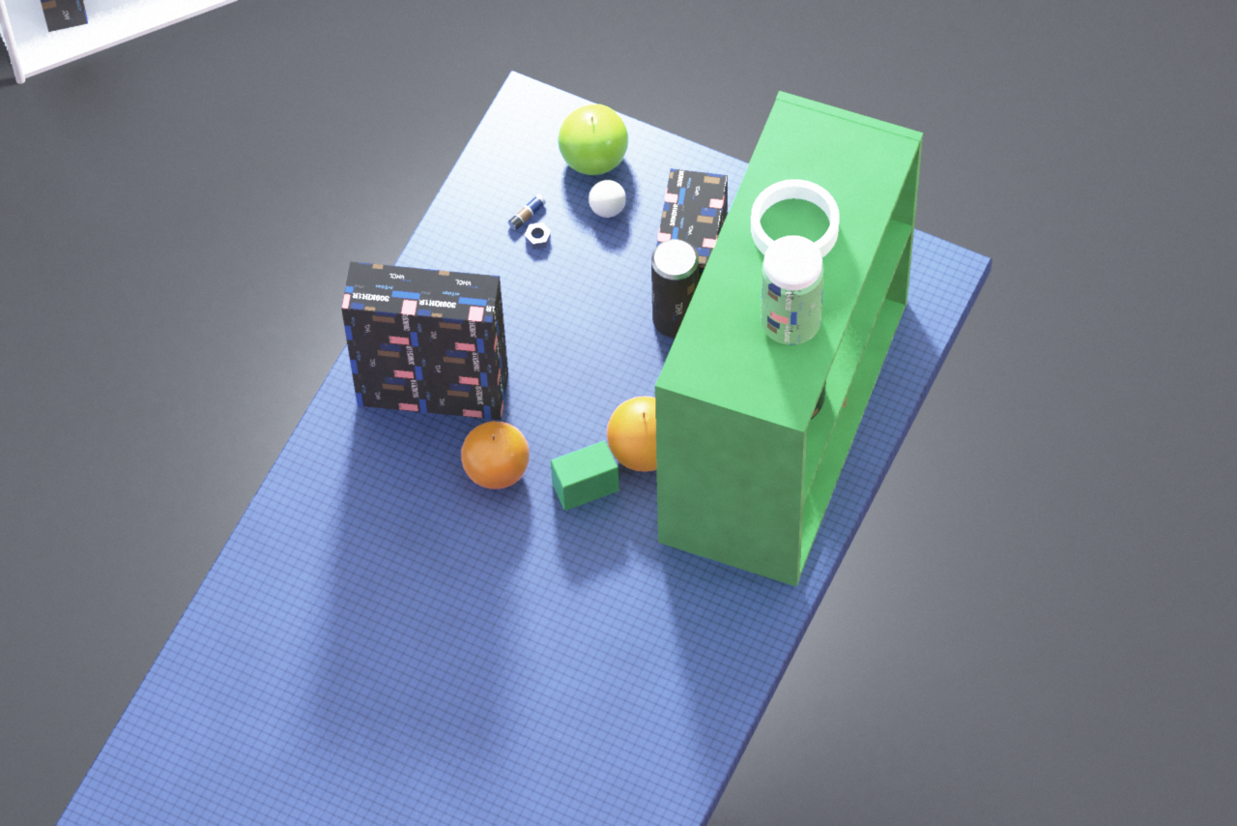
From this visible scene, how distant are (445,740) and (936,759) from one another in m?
0.999

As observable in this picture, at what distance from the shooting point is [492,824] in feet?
12.927

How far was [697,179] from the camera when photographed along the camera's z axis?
4250mm

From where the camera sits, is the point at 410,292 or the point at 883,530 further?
the point at 883,530

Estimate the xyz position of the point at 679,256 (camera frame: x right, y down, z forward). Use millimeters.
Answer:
(68, -173, 4130)

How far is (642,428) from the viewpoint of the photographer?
4089mm

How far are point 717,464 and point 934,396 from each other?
3.943ft

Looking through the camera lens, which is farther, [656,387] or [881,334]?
[881,334]

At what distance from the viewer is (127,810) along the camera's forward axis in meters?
3.957

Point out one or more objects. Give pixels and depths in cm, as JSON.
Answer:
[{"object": "block", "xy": [585, 475], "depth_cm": 408.5}]

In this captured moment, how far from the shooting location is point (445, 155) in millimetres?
5266

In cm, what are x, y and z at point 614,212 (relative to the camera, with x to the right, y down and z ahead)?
(-0.5, -23.1, 429.2)

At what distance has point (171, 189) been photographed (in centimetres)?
524.7

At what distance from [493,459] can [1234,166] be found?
1.573m

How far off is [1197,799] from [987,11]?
1256 mm

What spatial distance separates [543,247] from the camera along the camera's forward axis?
4296 millimetres

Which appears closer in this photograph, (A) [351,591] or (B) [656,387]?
(B) [656,387]

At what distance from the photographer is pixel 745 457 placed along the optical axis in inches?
152.21
